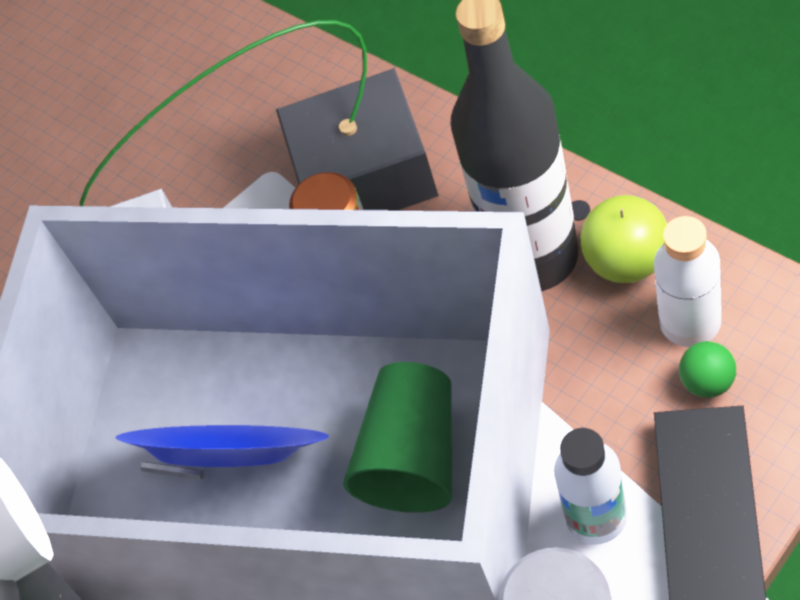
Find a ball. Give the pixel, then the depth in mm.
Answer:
(707, 369), 1128 mm

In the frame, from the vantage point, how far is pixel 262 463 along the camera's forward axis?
1107mm

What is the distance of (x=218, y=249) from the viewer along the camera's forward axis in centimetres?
115.4

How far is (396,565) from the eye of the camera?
0.97 m

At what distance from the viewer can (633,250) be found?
1.18 metres

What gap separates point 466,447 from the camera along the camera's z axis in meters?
1.18

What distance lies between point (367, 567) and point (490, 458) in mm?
106

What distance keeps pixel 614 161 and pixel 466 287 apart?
48.71 inches

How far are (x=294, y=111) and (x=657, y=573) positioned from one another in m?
0.49

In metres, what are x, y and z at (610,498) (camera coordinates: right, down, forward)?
(0.146, 0.138, 1.059)

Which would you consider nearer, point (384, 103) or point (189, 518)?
point (189, 518)

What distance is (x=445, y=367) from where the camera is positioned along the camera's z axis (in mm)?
1214

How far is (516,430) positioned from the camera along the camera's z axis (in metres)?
1.07

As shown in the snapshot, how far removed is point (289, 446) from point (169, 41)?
0.53 metres

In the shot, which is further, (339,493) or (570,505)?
(339,493)

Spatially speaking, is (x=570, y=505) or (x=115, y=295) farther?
(x=115, y=295)

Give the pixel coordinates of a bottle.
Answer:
(590, 487)

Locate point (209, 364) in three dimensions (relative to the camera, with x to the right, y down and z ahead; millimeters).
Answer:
(-157, 53, 1258)

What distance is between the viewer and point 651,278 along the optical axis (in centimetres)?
122.3
